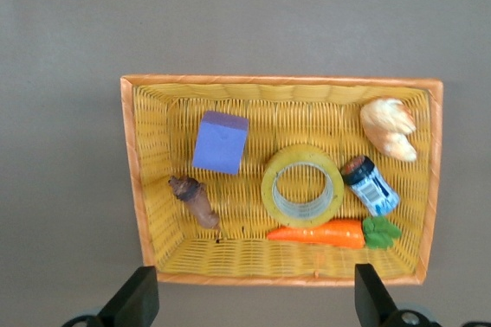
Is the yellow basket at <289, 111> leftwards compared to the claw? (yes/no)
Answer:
no
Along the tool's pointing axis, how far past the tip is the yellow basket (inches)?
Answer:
13
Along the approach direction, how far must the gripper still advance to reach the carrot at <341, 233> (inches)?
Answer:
12
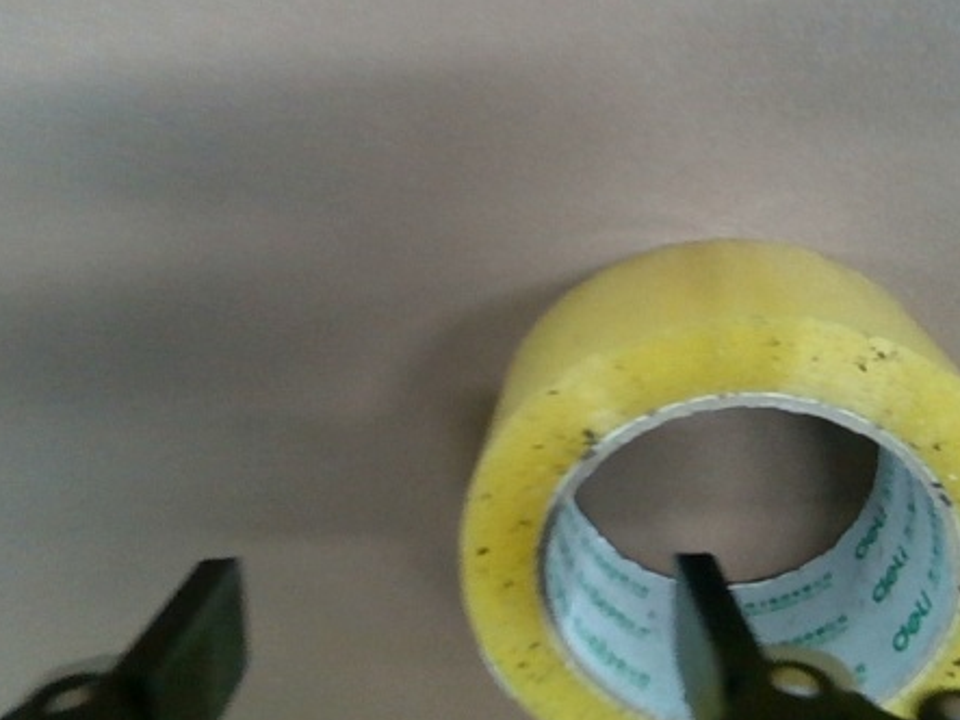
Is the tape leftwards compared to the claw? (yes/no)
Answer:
no
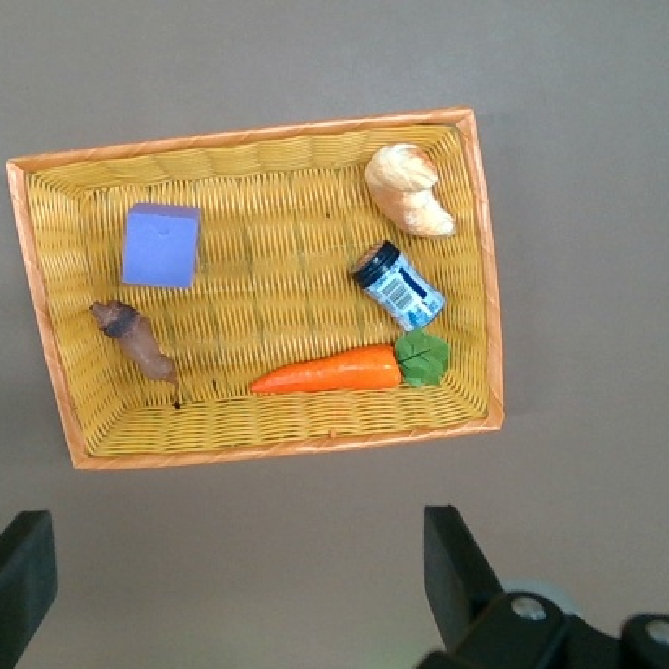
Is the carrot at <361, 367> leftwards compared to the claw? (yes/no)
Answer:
no
